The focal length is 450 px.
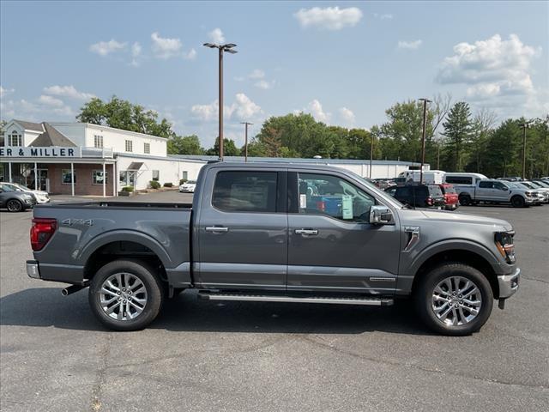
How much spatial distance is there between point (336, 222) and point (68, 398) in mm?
3024

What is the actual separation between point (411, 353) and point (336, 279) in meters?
1.06

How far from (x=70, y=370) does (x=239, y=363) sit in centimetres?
154

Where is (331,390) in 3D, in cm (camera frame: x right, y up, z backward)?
(47, -151, -373)

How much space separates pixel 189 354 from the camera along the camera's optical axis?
452cm

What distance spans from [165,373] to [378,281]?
7.90ft

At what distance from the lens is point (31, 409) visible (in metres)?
3.46

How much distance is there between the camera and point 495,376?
4.00m

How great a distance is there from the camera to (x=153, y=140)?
63312mm

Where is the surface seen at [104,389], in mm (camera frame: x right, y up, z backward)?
(-1419, -1526, -3791)

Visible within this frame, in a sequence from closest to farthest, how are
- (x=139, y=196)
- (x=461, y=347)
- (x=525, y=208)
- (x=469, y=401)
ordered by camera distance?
(x=469, y=401)
(x=461, y=347)
(x=525, y=208)
(x=139, y=196)

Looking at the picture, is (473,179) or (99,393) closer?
(99,393)

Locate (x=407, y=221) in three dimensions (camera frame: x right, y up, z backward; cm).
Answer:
(145, -16, -499)

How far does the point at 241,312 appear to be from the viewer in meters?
5.94

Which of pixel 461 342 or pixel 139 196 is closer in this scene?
pixel 461 342

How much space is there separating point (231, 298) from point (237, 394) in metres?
1.47

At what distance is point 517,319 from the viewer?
563 cm

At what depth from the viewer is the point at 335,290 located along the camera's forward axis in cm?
505

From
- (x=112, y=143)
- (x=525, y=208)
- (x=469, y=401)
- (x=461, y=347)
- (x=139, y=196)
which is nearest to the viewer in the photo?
(x=469, y=401)

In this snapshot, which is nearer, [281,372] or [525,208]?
[281,372]

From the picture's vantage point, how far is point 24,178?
43469 millimetres

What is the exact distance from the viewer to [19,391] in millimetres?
3752

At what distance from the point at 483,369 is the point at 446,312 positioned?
925 millimetres
